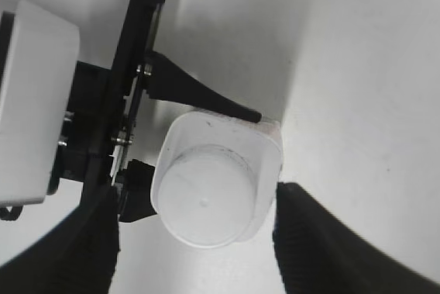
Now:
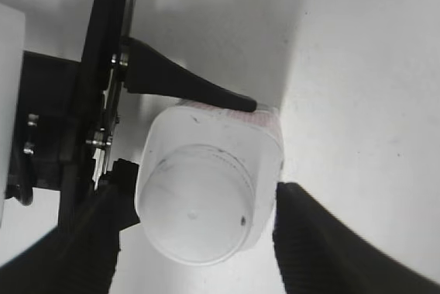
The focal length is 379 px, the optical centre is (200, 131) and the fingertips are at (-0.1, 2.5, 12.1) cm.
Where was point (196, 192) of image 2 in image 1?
[208, 183]
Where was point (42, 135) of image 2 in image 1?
[75, 130]
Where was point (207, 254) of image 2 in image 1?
[213, 237]
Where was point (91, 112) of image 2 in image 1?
[116, 114]
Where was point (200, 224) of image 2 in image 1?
[209, 211]
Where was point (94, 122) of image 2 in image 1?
[118, 123]
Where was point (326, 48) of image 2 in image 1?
[324, 71]
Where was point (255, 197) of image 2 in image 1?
[256, 193]
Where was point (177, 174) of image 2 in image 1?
[192, 167]
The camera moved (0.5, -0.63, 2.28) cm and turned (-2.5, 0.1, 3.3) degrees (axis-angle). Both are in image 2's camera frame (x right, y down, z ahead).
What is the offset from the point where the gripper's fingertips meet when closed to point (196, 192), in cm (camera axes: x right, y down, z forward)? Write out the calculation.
Match in image 1: (208, 183)
Lens distortion: small
Corrected for the turn = (208, 183) rotated by (2.5, -0.1, -3.3) degrees = (210, 166)
Parallax in y = 166 - 192 = -26 px
Pixels from centre = 166 - 131 = 35 px
Depth = (focal length · move down - pixels from centre · move ahead) / parallax = (379 · (-0.63) - 35 · 2.28) / (-26) = (-238.77 - 79.8) / (-26) = -318.57 / (-26) = 12.3 cm
Right of the camera = (x - centre x) · depth / focal length = (196 - 200) · 12.3 / 379 = -0.1 cm
Down from the camera = (y - centre y) · depth / focal length = (192 - 131) · 12.3 / 379 = 2.0 cm
From the fingertips = (right, down, depth) - fingertips = (-0.1, 2.0, 12.3) - (-0.1, 2.5, 12.1) = (0.0, -0.5, 0.2) cm
Between the fingers? yes
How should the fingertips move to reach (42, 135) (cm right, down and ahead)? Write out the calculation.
Match in image 1: (75, 130)
Lens distortion: small
Corrected for the turn = (75, 130) rotated by (2.5, -0.1, -3.3) degrees = (74, 121)
Parallax in x = 74 - 42 = 32 px
Pixels from centre = 74 - 200 = -126 px
Depth = (focal length · move right - pixels from centre · move ahead) / parallax = (379 · 0.5 - (-126) · 2.28) / 32 = (189.5 - (-287.28)) / 32 = 476.78 / 32 = 14.9 cm
Right of the camera = (x - centre x) · depth / focal length = (42 - 200) · 14.9 / 379 = -6.2 cm
Down from the camera = (y - centre y) · depth / focal length = (135 - 131) · 14.9 / 379 = 0.2 cm
From the fingertips = (right, down, depth) - fingertips = (-6.2, 0.2, 14.9) - (-0.1, 2.5, 12.1) = (-6.1, -2.3, 2.8) cm
Between the fingers? no
